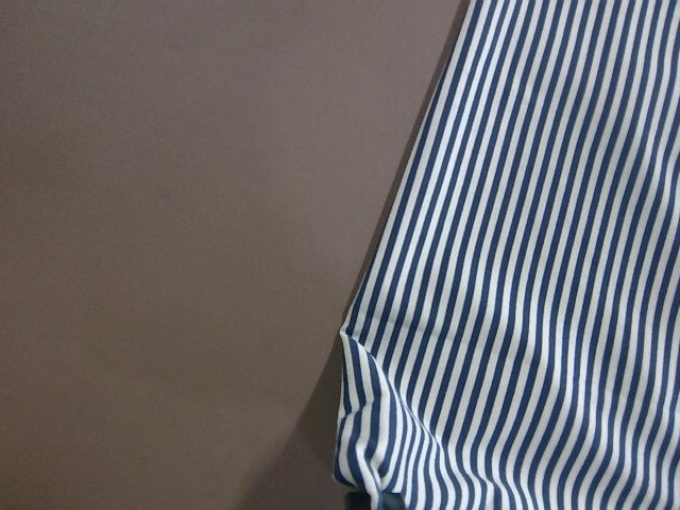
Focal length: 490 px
Query: Measure how far point <476, 239> and point <508, 318> are from each other. Use cm.
Result: 3.7 cm
Query: How much distance separates the camera from point <508, 318>, in cm?
Result: 21.5 cm
Query: Estimate the real-world distance between point <251, 225> and point <487, 75>. Use cm.
Result: 12.6 cm
